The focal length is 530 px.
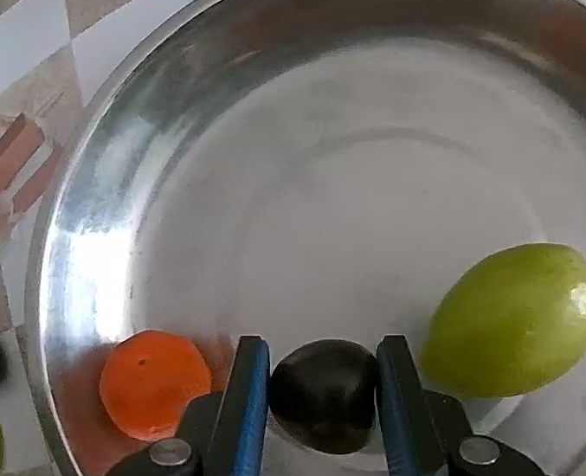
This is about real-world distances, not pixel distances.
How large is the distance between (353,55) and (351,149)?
0.036 meters

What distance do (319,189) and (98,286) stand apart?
0.295 ft

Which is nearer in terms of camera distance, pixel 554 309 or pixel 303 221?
pixel 554 309

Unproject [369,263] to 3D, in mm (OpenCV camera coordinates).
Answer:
(25, 9, 174)

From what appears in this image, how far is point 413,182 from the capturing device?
6.90 inches

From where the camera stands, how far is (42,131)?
22.9cm

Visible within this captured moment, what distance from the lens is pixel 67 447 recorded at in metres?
0.158

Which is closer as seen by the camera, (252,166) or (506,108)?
(506,108)

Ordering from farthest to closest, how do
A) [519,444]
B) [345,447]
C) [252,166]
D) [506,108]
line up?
[252,166], [506,108], [519,444], [345,447]

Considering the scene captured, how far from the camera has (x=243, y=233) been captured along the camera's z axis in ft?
0.620

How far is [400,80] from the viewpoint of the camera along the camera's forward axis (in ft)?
0.597

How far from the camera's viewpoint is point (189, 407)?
0.099 meters

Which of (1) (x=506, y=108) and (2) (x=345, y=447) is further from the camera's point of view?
(1) (x=506, y=108)

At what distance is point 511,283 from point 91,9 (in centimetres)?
23.1

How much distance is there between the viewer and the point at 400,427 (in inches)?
3.57

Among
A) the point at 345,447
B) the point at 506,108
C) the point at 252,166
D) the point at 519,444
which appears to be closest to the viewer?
the point at 345,447

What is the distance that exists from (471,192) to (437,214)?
0.014 meters

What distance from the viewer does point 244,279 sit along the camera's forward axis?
0.185 m

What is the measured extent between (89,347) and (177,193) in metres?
0.067

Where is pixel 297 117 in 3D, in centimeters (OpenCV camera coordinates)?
(0.1, -4.4, 19.1)

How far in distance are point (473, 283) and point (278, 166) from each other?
0.085 meters

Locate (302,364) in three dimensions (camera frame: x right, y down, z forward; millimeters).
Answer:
(2, 29, 117)

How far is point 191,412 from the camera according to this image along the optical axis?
0.098 meters
